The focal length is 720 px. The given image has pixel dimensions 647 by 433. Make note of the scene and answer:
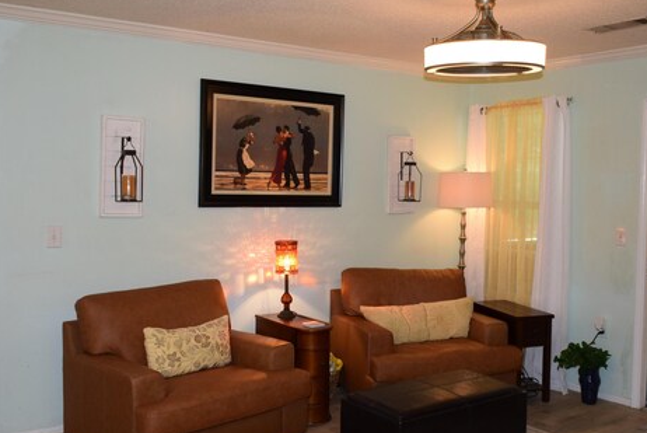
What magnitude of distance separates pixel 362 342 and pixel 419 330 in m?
0.49

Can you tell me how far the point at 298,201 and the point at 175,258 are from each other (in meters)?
0.97

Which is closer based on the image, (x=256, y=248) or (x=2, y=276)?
(x=2, y=276)

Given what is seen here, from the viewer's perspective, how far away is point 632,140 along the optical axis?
15.7ft

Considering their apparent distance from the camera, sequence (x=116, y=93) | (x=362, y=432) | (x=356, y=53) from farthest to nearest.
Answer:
(x=356, y=53) → (x=116, y=93) → (x=362, y=432)

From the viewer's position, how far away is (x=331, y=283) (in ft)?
17.1

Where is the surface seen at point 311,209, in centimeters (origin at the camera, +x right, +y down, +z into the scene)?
(-8, -5, 509)

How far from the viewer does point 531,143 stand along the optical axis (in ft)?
17.4

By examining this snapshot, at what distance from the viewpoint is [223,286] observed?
4717 millimetres

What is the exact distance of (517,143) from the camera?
5.41 metres

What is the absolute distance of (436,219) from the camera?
575cm

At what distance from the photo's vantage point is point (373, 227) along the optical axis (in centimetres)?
541

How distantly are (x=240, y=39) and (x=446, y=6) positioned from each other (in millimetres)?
1490

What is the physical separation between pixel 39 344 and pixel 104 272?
0.53 meters

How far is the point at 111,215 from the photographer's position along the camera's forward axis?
4257mm

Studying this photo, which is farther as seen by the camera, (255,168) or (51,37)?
(255,168)

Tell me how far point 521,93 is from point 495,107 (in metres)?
0.22

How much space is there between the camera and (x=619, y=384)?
4.91 metres

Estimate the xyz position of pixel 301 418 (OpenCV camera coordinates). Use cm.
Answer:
(-12, 111, 401)

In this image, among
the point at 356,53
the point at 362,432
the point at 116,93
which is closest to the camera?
the point at 362,432

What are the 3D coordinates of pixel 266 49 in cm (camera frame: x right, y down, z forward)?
(-37, -109, 474)

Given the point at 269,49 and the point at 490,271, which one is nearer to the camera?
the point at 269,49

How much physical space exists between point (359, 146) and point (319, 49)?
30.6 inches
